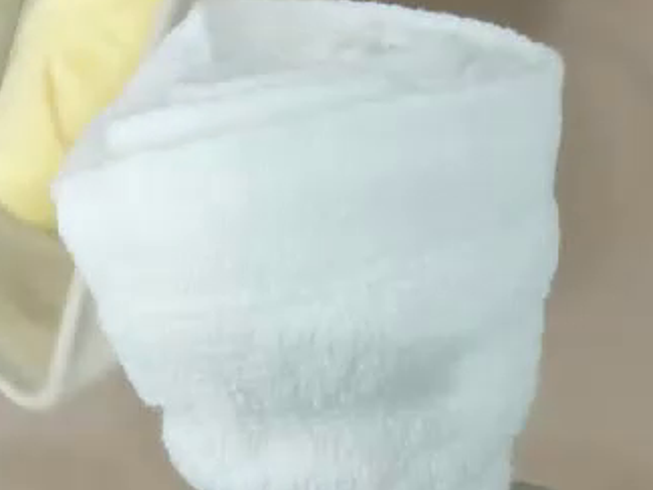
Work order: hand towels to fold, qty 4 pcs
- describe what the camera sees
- A pale bluish-white fluffy cloth, folded over at the top, fills most of the view. Behind it on the left is part of a light-coloured container with something soft and yellow in it. The background is a blurry brownish surface.
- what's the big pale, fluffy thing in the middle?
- A folded towel or cloth
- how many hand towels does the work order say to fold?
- The work order says to fold 4 pcs.
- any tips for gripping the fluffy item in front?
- Pinch several layers together at the folded edge so it doesn't unfold when lifted.
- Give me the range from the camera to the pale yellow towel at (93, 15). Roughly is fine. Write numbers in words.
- thirty-four centimetres
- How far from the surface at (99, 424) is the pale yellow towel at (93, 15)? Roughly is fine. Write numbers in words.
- thirty centimetres
